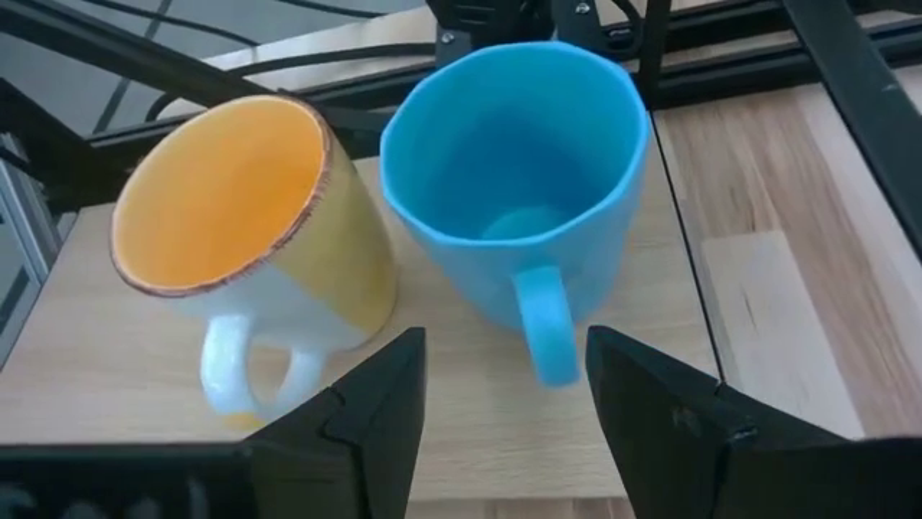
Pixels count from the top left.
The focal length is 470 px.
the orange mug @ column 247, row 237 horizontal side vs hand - Left.
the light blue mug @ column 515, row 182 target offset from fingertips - Right 1.4 cm, then up 1.3 cm, then forward 12.6 cm.
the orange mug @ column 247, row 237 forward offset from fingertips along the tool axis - 11.2 cm.
